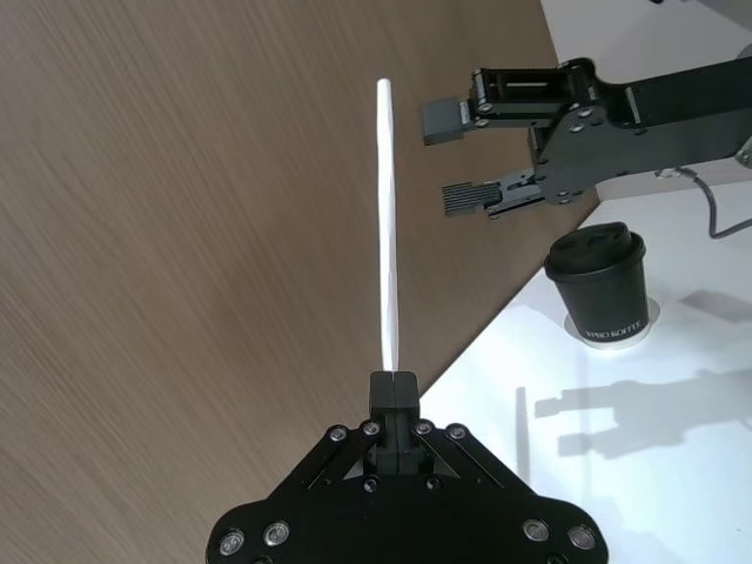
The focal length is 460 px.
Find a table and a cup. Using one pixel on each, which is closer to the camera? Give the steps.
Table: at (658, 424), depth ≈ 35.1 cm
Cup: at (602, 288), depth ≈ 41.1 cm
Comparison: 35.1 < 41.1
Closer to the camera: table
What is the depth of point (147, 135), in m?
0.341
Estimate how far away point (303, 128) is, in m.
0.425
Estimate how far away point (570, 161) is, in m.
0.226
